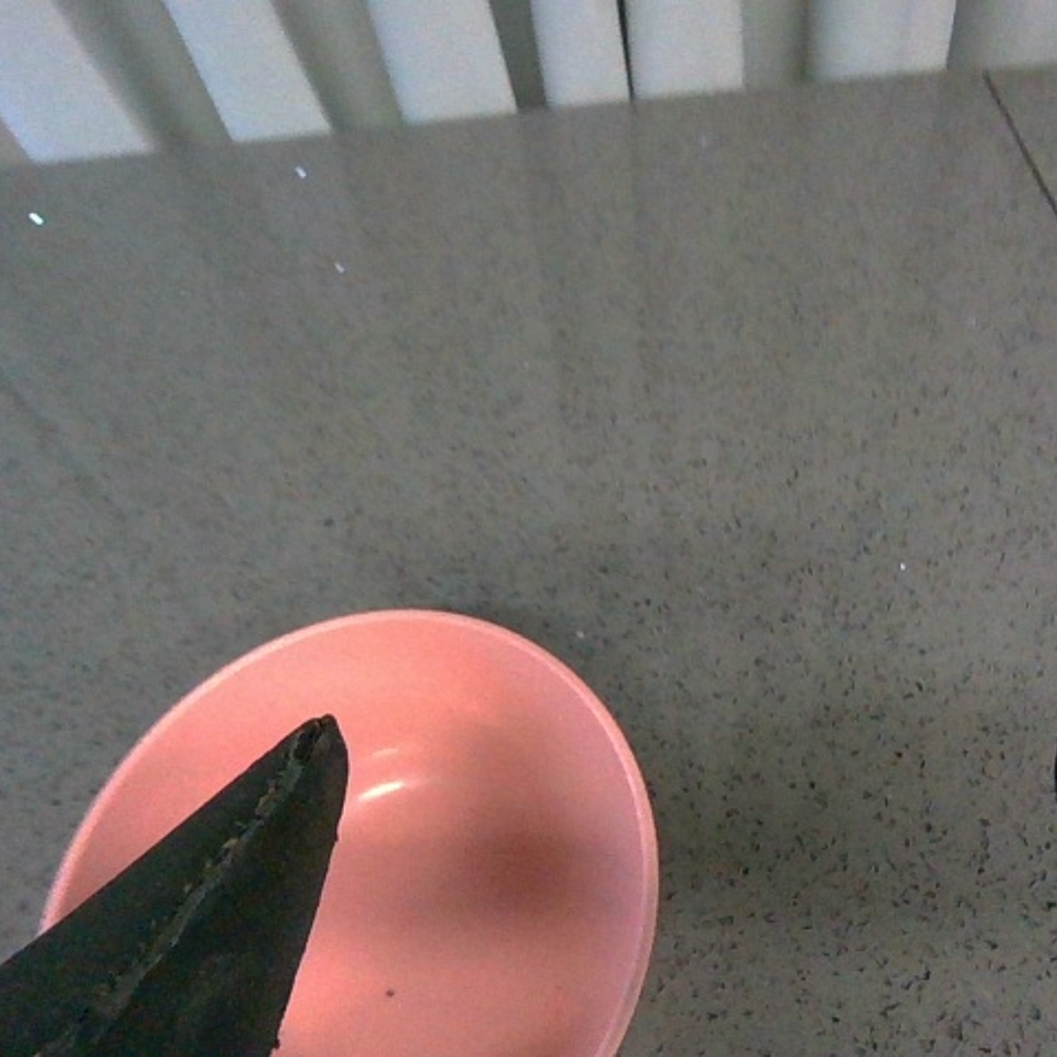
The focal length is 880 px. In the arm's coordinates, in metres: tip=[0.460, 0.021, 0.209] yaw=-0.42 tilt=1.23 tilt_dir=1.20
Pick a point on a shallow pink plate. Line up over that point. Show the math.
Shallow pink plate: at (485, 925)
Spot straight below the gripper: (711, 1025)
Error right in the image ~ -0.059 m
Error up in the image ~ 0.025 m
Image right, in the arm's axes = (cos(yaw), sin(yaw)) = (cos(-0.42), sin(-0.42)) = (0.913, -0.408)
Image up, in the arm's axes = (-sin(yaw), cos(yaw)) = (0.408, 0.913)
Move = error right * image right + error up * image up = -0.059 * (0.913, -0.408) + 0.025 * (0.408, 0.913) = (-0.044, 0.047) m
New position = tip + move = (0.460, 0.021) + (-0.044, 0.047) = (0.416, 0.068) m
Length of the move = sqrt((-0.044)**2 + 0.047**2) = 0.064 m
Lined up before moving (within 0.02 m)? 0.064 >= 0.02, so no
